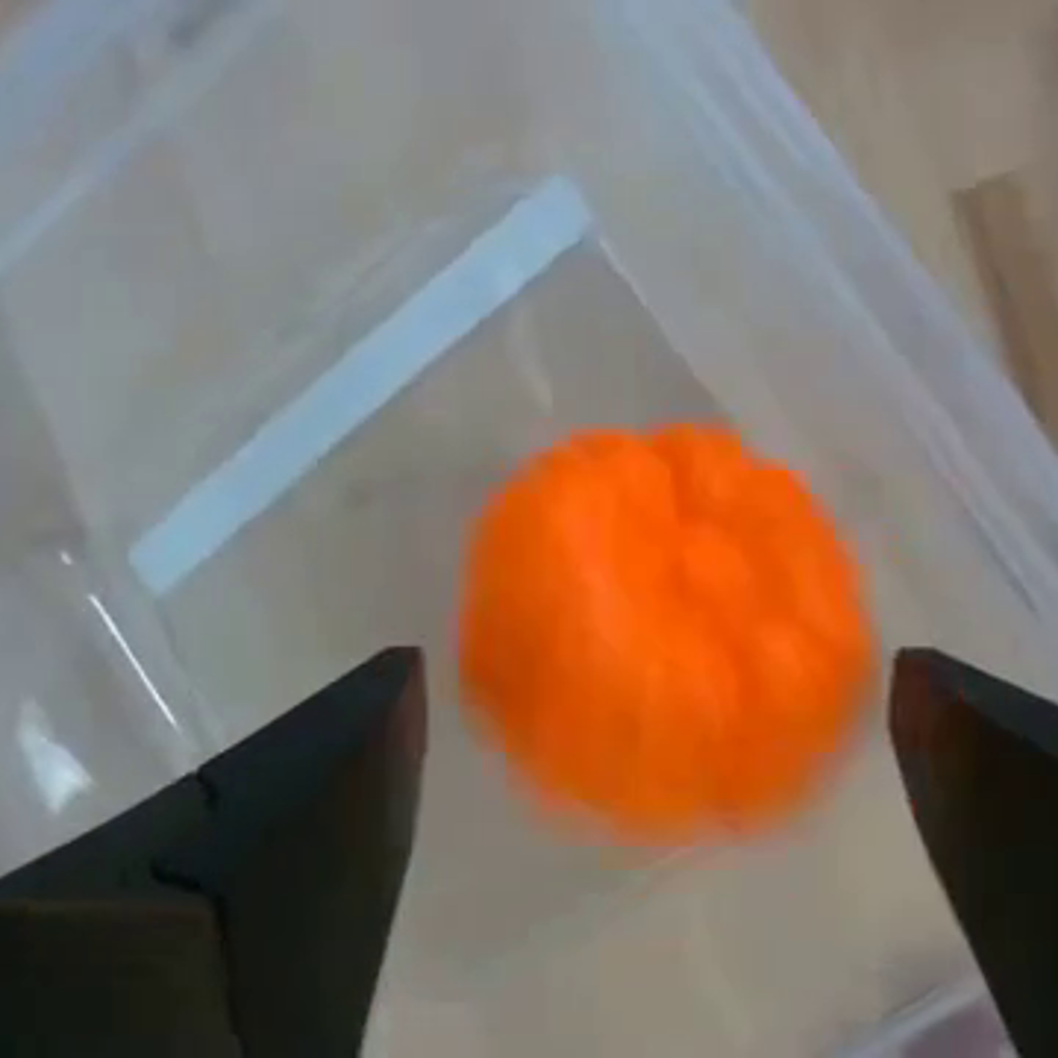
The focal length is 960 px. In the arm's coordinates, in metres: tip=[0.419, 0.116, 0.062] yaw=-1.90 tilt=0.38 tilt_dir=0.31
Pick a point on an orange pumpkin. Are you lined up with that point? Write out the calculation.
Orange pumpkin: pixel (668, 642)
Where the gripper would land: (704, 663)
Offset right in the picture ≈ -0.005 m
Offset up in the picture ≈ 0.002 m
Picture right, in the arm's axes = (cos(yaw), sin(yaw)) = (cos(-1.90), sin(-1.90)) = (-0.323, -0.946)
Picture up, in the arm's axes = (-sin(yaw), cos(yaw)) = (0.946, -0.323)
Move = offset right * picture right + offset up * picture up = -0.005 * (-0.323, -0.946) + 0.002 * (0.946, -0.323) = (0.004, 0.004) m
Target = tip + move = (0.419, 0.116) + (0.004, 0.004) = (0.423, 0.120) m
Distance to move = sqrt(0.004^2 + 0.004^2) = 0.006 m
Lined up (within 0.02 m)? 0.006 < 0.02, so yes
